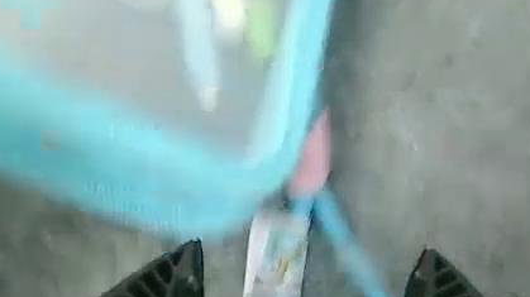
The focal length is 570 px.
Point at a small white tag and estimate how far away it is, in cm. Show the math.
Pixel: (275, 253)
Edge pixels: (247, 255), (305, 261)
Size in pixels = √((305 - 247)² + (261 - 255)²) = 58 px
Actual size ≈ 2.2 cm
Depth = focal length · actual size / size in pixels = 570 · 2.2 / 58 = 21.6 cm
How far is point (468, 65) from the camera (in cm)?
24.1
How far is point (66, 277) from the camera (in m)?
0.21
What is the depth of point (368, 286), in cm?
21.8
